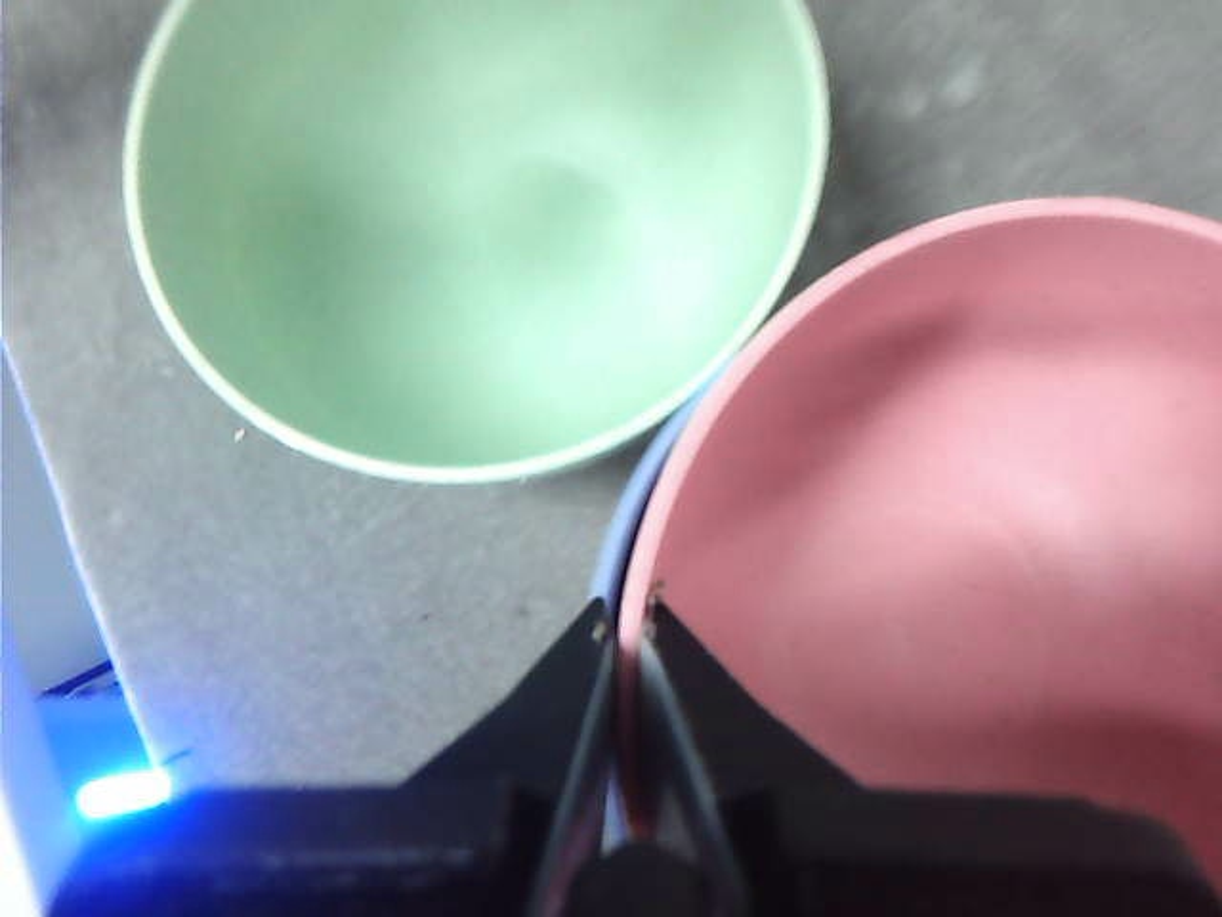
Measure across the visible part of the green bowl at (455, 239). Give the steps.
Physical size ~ 13.7 cm
Edge pixels: (132, 240), (802, 240)
Size in pixels = 802 - 132 = 670 px
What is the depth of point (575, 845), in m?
0.088
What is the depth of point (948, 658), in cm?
17.6
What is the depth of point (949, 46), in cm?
25.0
